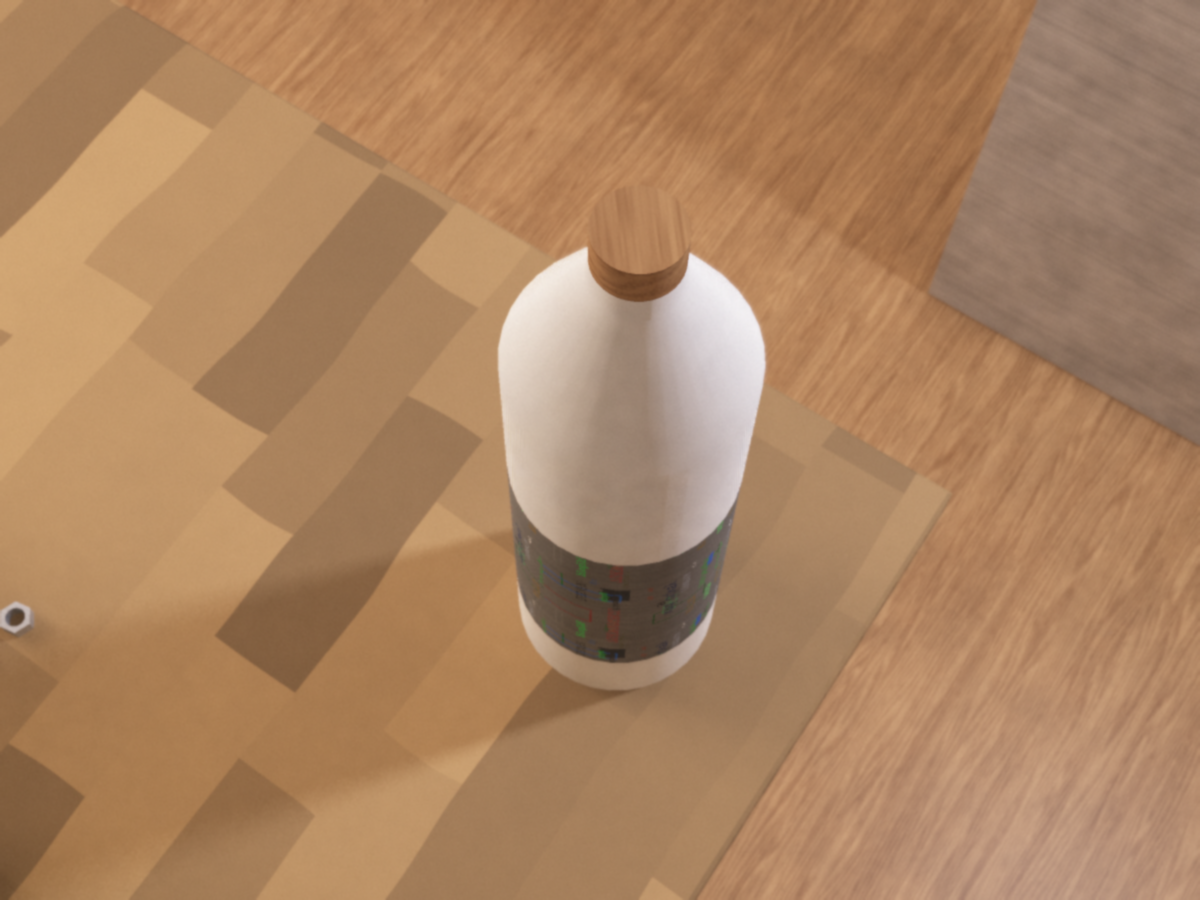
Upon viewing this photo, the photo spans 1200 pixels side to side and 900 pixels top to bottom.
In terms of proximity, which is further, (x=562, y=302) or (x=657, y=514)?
(x=657, y=514)

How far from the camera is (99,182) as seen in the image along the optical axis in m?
0.86

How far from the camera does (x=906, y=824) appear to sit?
5.472ft

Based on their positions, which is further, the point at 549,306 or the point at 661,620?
the point at 661,620

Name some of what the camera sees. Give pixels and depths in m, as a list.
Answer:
- bottle [626,442]: 0.533 m

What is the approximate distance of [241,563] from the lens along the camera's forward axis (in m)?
0.78

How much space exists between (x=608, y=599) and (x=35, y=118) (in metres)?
0.44

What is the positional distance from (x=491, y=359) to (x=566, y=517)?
0.814ft

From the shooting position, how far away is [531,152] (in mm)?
1992

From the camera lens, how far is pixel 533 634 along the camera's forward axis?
29.34 inches

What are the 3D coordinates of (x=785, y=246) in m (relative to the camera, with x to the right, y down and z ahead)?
(0.212, -0.233, 1.943)

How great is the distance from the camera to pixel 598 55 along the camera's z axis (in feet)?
6.73

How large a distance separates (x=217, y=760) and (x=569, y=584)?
19.9 cm

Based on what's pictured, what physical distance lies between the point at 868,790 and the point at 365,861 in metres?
1.04

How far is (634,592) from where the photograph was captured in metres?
0.64

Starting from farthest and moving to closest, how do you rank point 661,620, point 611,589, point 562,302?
point 661,620 > point 611,589 > point 562,302

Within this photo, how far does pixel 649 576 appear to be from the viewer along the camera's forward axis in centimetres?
62.5

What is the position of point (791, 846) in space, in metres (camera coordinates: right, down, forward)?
(0.187, 0.387, 1.657)
